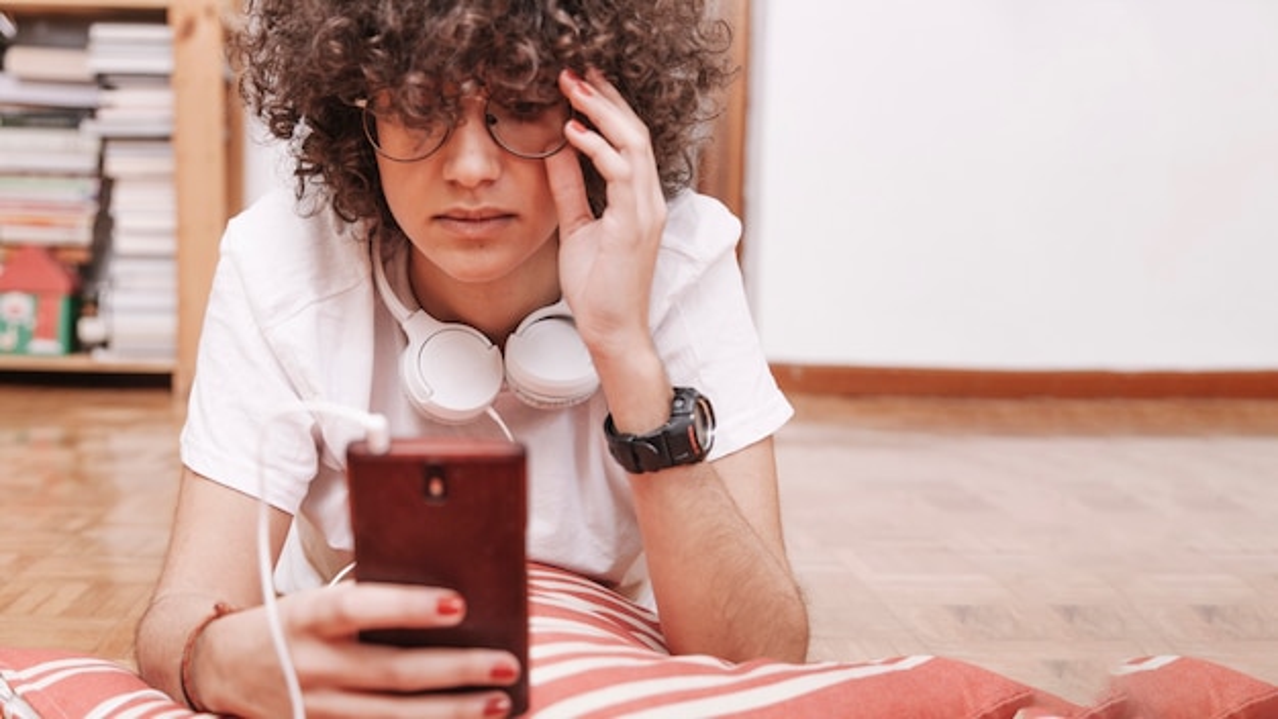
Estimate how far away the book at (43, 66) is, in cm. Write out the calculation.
Opposite edges: (4, 61), (90, 66)
True size ≈ 19.0 cm
Size in pixels = √((90 - 4)² + (66 - 61)²) = 86 px
Focal length ≈ 1240 px
Depth = focal length × true size / size in pixels = 1240 × 19.0 / 86 = 274.0 cm
